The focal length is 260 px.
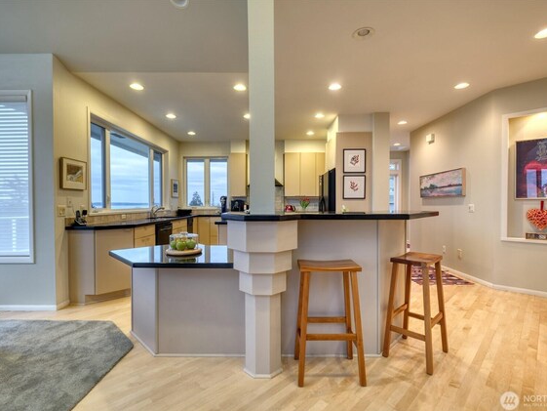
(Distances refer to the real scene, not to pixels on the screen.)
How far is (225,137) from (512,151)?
16.5 feet

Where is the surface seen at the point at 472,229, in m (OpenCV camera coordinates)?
(2.89, 0.36, 3.74)

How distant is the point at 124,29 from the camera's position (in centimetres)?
233

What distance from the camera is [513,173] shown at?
335 cm

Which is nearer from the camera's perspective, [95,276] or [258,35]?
[258,35]

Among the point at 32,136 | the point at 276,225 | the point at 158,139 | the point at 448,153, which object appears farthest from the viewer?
the point at 158,139

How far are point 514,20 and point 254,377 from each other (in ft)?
10.9

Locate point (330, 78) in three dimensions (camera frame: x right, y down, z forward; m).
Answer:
(0.68, -1.51, 3.12)

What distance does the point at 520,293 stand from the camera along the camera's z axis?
3.19 m

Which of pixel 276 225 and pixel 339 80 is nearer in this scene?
pixel 276 225

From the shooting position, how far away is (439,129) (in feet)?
14.8

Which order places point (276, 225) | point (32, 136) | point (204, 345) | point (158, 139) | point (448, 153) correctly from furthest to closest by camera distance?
point (158, 139), point (448, 153), point (32, 136), point (204, 345), point (276, 225)

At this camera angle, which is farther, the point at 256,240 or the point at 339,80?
the point at 339,80

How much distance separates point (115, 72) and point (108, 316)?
2.67 m

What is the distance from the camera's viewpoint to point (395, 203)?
8098 millimetres

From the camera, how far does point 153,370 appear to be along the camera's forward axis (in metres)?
1.74

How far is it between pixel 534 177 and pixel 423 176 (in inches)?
68.9

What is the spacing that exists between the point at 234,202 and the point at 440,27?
15.4ft

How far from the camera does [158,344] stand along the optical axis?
1912mm

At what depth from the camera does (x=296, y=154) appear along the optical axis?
6.06 metres

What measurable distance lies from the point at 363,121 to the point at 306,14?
274 centimetres

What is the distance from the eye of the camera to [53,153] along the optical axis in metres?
2.77

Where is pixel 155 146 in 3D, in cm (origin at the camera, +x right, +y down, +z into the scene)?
(-237, -117, 530)
